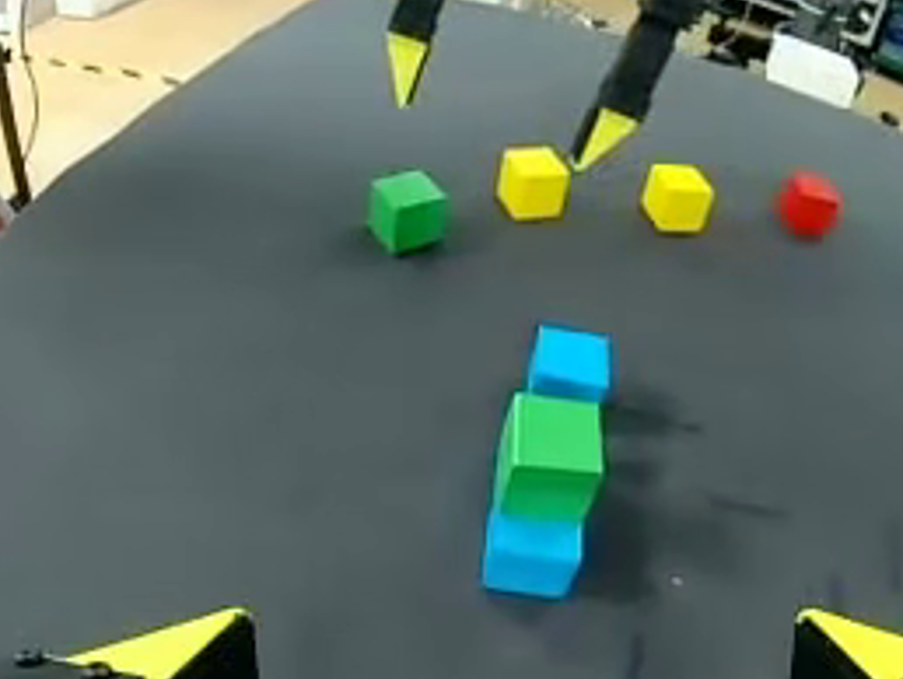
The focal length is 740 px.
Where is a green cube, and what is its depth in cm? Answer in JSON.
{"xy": [547, 449], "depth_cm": 23.4}
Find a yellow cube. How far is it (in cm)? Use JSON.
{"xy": [680, 197], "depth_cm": 43.3}
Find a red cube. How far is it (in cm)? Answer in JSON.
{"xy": [803, 204], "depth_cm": 46.9}
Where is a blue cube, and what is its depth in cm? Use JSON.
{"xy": [572, 369], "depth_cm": 30.5}
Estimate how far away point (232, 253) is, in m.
0.358
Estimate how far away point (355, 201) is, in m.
0.409
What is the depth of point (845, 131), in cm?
63.7
